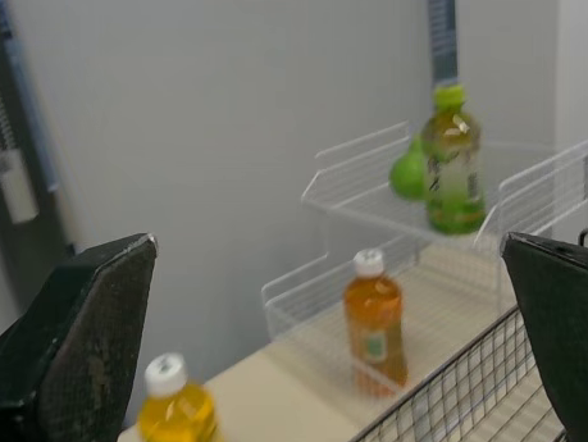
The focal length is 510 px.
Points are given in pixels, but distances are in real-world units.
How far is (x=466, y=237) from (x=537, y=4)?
0.543 meters

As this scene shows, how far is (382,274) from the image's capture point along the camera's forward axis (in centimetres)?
52.6

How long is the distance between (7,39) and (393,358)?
535mm

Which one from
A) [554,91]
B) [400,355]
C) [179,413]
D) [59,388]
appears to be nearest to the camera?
[59,388]

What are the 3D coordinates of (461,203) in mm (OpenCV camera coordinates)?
(177, -19, 531)

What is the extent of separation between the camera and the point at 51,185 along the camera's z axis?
58.1 cm

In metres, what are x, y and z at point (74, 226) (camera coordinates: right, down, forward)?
(-0.279, 0.007, 0.637)

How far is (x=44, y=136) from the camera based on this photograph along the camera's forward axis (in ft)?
1.925

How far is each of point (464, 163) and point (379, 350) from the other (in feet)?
0.697

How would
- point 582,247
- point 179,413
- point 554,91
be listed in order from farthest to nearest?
point 554,91 → point 179,413 → point 582,247

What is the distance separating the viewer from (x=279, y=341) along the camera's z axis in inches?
26.26

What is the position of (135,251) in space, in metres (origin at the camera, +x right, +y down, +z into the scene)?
(-0.028, 0.005, 0.090)

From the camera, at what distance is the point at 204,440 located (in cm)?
40.2

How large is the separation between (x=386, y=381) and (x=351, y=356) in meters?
0.049

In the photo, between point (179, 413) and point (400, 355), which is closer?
point (179, 413)

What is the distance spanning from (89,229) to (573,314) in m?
0.650

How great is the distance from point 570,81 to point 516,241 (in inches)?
37.18

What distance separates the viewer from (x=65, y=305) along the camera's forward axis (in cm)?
6.9

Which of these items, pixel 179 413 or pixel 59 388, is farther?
pixel 179 413

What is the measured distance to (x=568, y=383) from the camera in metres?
0.082

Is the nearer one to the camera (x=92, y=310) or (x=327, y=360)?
(x=92, y=310)

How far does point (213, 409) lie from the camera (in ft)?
1.344

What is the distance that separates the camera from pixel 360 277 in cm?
52.3
